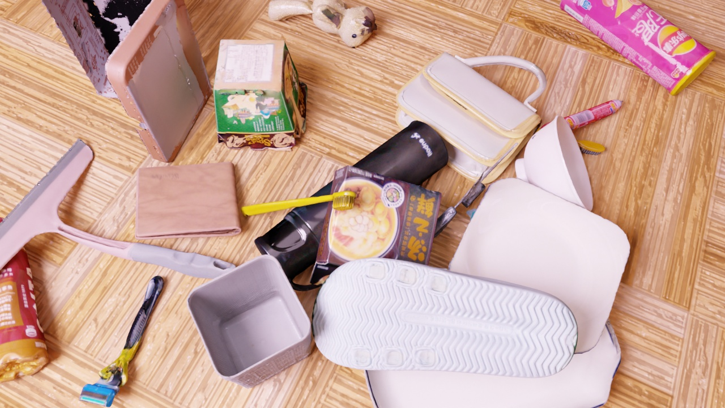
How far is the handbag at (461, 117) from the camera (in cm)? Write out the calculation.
Opposite edges: (533, 63), (451, 168)
Actual span ~ 17.0 cm
Span in the image = sqrt((533 - 451)**2 + (168 - 63)**2) = 133 px
Focal length ~ 520 px
Depth = focal length * actual span / span in the image = 520 * 17.0 / 133 = 66.5 cm
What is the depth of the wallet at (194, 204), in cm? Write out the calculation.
Opposite edges: (135, 208), (239, 208)
Actual span ~ 12.1 cm
Span in the image = 239 - 135 = 104 px
Depth = focal length * actual span / span in the image = 520 * 12.1 / 104 = 60.5 cm
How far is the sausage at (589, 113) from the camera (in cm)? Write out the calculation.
Opposite edges: (568, 123), (622, 103)
Actual span ~ 7.6 cm
Span in the image = sqrt((622 - 568)**2 + (123 - 103)**2) = 58 px
Depth = focal length * actual span / span in the image = 520 * 7.6 / 58 = 68.1 cm
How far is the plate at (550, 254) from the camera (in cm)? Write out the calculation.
Opposite edges: (467, 226), (614, 300)
Actual span ~ 17.6 cm
Span in the image = sqrt((614 - 467)**2 + (300 - 226)**2) = 165 px
Depth = focal length * actual span / span in the image = 520 * 17.6 / 165 = 55.5 cm
